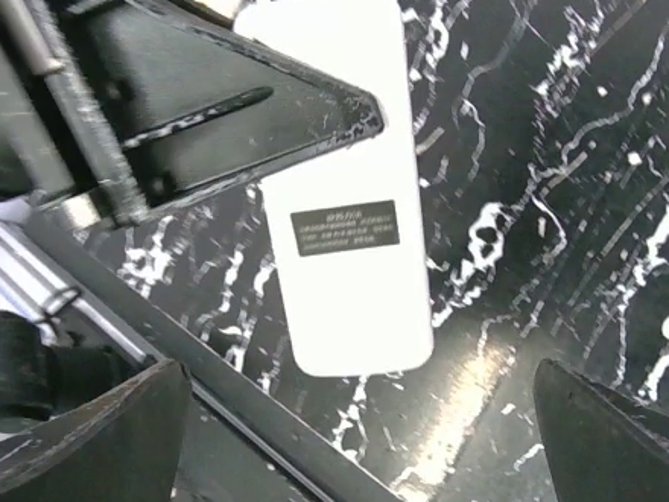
The range from the camera to pixel (487, 388) is 36.4 centimetres.
The range from the camera to pixel (639, 113) is 34.6 centimetres.
The range from the camera to pixel (563, 146) is 36.7 centimetres.
The range from the camera to pixel (470, 127) is 40.6 centimetres.
The range from the camera to pixel (327, 306) is 21.7 centimetres.
